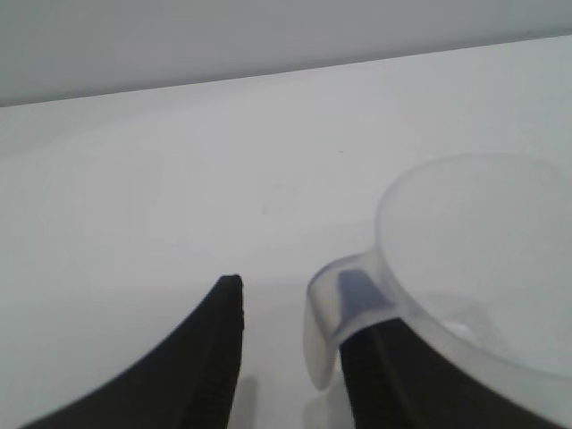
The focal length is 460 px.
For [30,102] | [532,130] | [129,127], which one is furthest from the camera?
[30,102]

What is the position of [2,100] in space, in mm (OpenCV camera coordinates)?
(-256, -90, 412)

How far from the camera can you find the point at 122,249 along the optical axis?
0.249 m

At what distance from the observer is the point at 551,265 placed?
0.659ft

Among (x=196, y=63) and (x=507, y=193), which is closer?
(x=507, y=193)

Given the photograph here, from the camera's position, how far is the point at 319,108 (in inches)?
12.76

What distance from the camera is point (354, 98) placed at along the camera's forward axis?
327 mm

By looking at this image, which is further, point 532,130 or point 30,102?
point 30,102

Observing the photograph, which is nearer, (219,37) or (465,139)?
(465,139)

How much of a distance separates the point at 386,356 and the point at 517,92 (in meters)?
0.277

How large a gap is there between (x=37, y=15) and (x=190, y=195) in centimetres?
21.0

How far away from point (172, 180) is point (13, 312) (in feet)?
0.359

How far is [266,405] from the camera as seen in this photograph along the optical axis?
0.174m

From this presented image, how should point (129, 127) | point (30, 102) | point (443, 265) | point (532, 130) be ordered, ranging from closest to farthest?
point (443, 265) → point (532, 130) → point (129, 127) → point (30, 102)

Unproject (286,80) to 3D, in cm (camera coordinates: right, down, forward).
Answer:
(-0.5, -9.5, 36.3)

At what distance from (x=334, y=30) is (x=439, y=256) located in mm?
222

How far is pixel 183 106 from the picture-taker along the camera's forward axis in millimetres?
358

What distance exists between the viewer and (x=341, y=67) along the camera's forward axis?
367 mm

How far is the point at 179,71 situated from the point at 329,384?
30.0cm

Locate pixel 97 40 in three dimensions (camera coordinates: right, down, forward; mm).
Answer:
(-155, -129, 372)

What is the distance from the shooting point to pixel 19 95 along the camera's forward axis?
1.338ft

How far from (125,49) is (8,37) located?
0.090 m

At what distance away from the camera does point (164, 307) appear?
0.215 m
